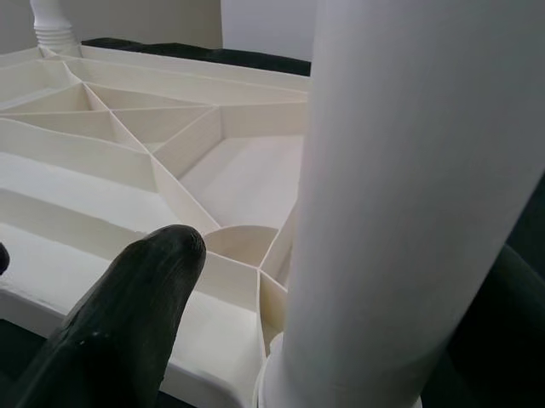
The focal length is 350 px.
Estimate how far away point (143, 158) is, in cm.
22.3
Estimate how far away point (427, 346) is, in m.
0.06
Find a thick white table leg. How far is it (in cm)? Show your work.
Pixel: (383, 305)
Opposite edges: (300, 188), (515, 221)
Size in pixels = √((515 - 300)² + (221 - 188)²) = 218 px
True size ≈ 3.3 cm
Depth = focal length × true size / size in pixels = 350 × 3.3 / 218 = 5.3 cm
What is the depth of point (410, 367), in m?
0.06
